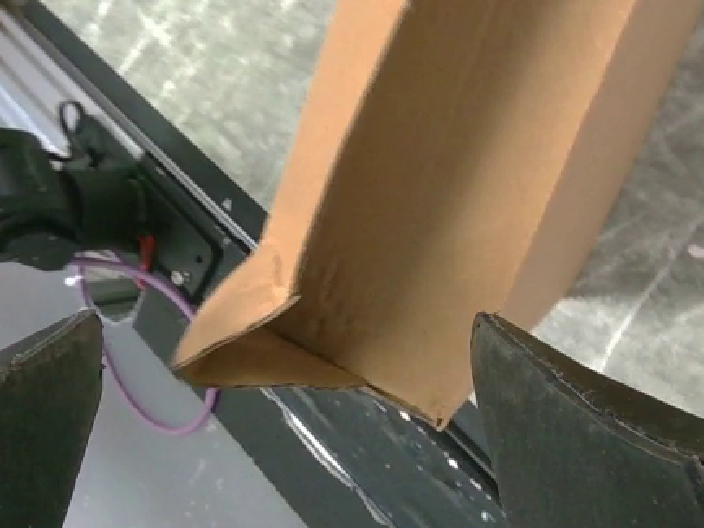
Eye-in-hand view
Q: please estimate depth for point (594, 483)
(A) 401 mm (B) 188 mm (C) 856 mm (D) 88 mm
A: D
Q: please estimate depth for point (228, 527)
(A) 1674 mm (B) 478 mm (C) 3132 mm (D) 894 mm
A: B
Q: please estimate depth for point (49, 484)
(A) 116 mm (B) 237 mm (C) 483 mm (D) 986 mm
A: A
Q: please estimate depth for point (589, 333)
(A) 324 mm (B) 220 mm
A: A
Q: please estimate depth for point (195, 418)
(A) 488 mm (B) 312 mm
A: A
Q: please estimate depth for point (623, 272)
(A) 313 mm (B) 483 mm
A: A
